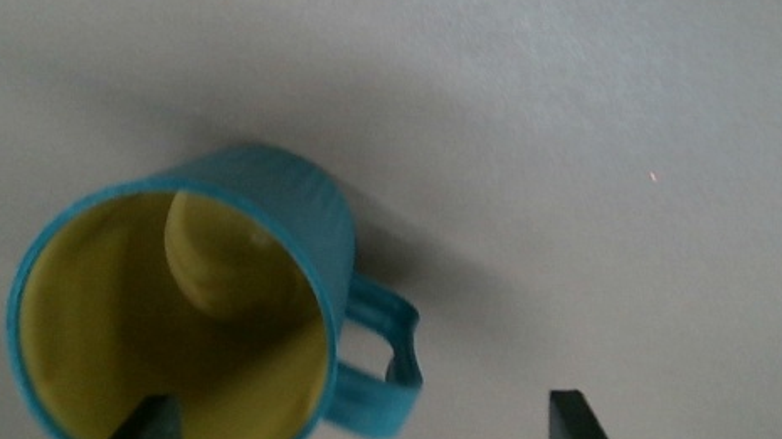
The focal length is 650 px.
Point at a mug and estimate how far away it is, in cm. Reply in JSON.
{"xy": [199, 283], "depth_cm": 24.8}
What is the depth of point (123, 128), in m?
0.242
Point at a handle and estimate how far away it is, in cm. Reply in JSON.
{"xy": [372, 406], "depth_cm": 19.8}
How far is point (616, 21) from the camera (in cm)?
23.1
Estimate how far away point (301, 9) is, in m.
0.233
